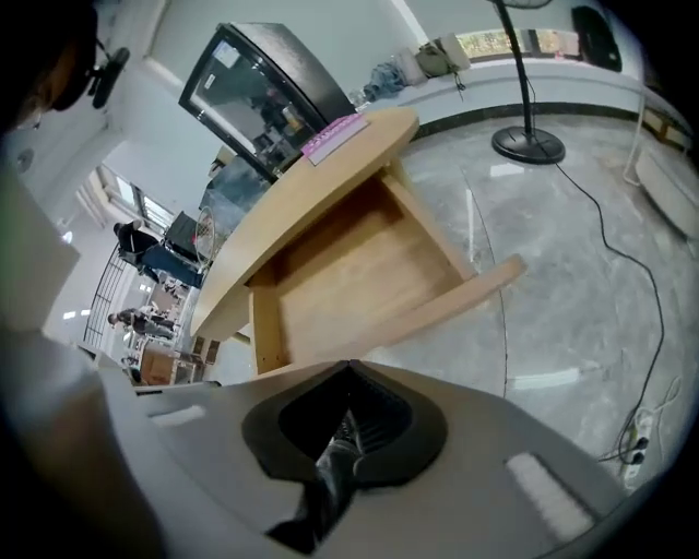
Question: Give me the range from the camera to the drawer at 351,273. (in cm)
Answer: Roughly 28 cm.

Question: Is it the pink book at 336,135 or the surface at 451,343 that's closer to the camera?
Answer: The pink book at 336,135.

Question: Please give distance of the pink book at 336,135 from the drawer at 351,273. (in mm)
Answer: Roughly 300 mm.

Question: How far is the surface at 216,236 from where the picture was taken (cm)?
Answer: Roughly 160 cm.

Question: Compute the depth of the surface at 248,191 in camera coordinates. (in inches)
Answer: Roughly 52 in.

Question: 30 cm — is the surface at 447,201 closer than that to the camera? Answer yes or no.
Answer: No.

